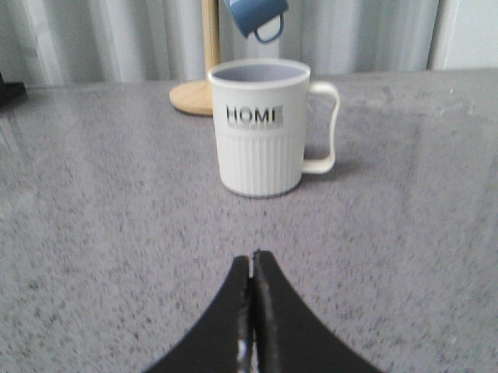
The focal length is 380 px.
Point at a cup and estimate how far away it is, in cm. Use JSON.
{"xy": [260, 93], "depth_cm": 26.7}
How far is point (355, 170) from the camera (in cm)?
35.9
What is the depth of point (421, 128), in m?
0.441
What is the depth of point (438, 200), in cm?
31.0
